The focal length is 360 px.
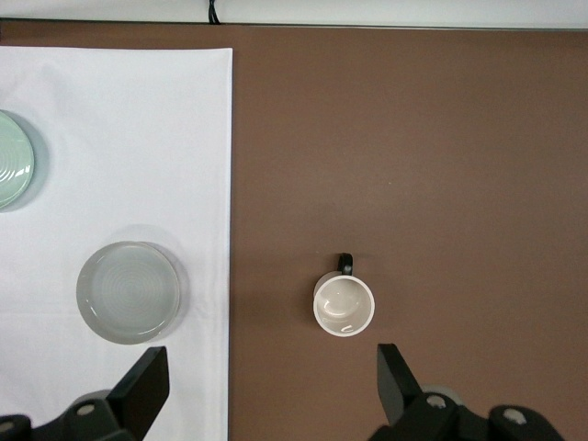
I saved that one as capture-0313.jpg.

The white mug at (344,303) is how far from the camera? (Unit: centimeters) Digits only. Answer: 63.0
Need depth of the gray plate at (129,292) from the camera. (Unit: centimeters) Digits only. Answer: 63.7
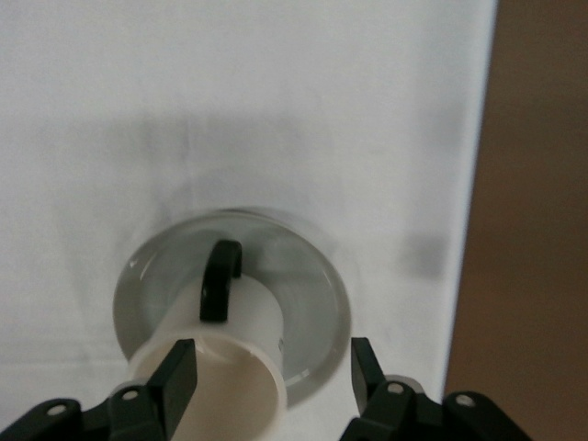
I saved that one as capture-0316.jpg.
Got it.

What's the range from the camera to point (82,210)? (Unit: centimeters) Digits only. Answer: 26.1
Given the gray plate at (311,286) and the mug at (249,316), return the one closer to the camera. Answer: mug
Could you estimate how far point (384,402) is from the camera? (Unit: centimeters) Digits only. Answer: 10.4
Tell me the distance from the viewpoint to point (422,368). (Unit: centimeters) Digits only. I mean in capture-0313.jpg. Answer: 63.6
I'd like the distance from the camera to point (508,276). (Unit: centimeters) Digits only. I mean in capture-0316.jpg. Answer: 27.5
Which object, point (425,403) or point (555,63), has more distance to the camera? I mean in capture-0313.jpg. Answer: point (555,63)
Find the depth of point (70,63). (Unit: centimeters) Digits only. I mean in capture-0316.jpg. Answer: 23.0
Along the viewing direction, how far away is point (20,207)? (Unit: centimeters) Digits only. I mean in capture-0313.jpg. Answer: 64.4
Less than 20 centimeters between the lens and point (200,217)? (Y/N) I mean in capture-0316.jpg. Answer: N
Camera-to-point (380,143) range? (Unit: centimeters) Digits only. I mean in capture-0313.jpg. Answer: 63.0
